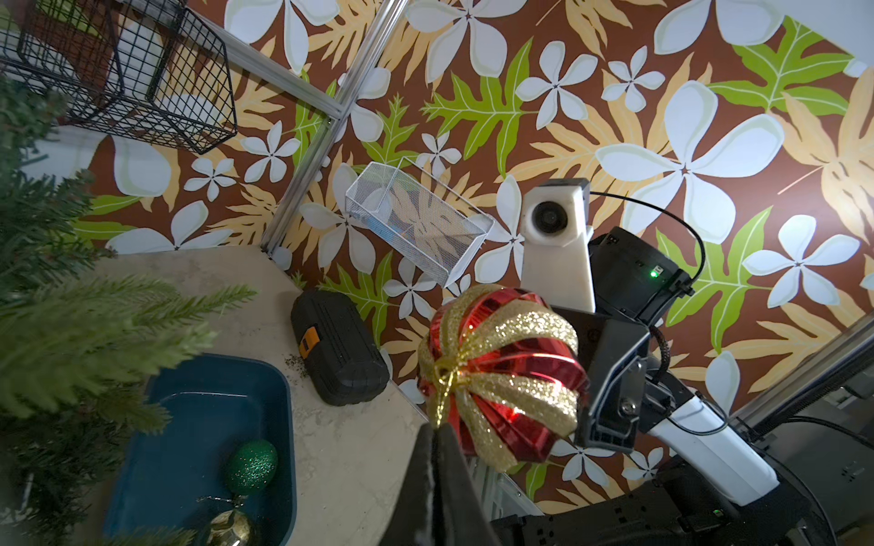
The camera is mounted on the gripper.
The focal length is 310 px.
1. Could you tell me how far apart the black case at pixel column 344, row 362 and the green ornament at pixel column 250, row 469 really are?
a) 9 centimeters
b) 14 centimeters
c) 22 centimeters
c
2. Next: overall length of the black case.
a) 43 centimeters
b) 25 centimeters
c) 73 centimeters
b
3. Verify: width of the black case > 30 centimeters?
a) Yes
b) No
b
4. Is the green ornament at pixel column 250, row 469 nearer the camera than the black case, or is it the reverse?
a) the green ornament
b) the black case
a
